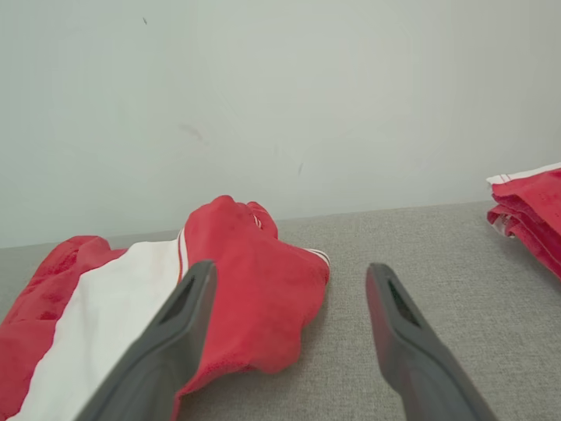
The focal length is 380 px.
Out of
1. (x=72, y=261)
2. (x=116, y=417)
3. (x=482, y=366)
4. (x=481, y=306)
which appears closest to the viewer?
(x=116, y=417)

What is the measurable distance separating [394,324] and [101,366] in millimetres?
188

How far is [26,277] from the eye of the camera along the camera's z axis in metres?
0.398

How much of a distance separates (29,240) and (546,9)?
90.7 cm

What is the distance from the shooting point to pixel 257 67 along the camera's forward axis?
1.768 ft

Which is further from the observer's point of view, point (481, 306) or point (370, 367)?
point (481, 306)

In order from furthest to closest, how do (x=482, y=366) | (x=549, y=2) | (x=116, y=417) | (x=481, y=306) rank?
(x=549, y=2) > (x=481, y=306) > (x=482, y=366) > (x=116, y=417)

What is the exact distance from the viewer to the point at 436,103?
1.702ft

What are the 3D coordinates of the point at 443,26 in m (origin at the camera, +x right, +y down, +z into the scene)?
(0.205, -0.231, 0.478)

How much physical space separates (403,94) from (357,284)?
0.343 meters

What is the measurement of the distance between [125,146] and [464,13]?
520mm

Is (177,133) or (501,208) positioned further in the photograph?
(177,133)

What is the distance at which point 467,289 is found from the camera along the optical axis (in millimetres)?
253

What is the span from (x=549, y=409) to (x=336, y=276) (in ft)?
0.499

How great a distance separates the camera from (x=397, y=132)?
21.46 inches

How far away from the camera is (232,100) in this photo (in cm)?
56.4

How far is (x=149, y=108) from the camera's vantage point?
0.590 meters

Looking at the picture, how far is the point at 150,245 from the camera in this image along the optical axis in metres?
0.271

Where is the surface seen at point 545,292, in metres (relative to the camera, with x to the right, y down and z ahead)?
(0.169, 0.053, 0.238)

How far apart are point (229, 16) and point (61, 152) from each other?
36.1 cm

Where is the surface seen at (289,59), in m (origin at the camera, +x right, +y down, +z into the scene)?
(0.011, -0.205, 0.527)

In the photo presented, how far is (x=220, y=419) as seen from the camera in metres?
0.199
